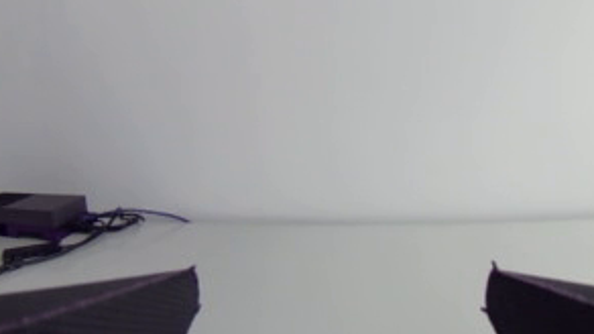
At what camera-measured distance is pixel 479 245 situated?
2.145 ft

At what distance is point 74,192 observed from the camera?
0.858 metres

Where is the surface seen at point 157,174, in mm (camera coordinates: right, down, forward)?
(-257, 13, 827)

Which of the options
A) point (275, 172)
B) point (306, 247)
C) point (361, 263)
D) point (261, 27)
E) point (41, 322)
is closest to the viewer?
point (41, 322)

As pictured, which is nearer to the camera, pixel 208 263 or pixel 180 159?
pixel 208 263

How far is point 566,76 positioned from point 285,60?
1.607ft

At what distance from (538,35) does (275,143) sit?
491mm

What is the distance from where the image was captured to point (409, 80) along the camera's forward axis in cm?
73.6

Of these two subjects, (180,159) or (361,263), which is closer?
(361,263)

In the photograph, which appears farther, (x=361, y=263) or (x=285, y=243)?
(x=285, y=243)

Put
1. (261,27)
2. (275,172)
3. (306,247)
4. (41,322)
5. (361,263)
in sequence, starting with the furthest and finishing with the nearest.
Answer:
1. (275,172)
2. (261,27)
3. (306,247)
4. (361,263)
5. (41,322)

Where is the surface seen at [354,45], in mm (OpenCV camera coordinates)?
(93, -198, 735)

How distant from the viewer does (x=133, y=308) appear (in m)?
0.081

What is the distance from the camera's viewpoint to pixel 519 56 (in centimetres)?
70.1

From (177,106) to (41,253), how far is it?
345 millimetres

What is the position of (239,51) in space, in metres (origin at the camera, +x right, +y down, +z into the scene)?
(-0.100, -0.193, 0.761)

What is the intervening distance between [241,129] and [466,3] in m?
0.438

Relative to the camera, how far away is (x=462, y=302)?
1.597 feet

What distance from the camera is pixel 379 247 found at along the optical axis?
0.681 metres

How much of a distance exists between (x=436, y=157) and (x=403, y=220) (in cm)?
12.4

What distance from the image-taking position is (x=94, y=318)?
6.9 cm

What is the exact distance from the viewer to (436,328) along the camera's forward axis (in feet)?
1.430

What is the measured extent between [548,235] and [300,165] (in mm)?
435
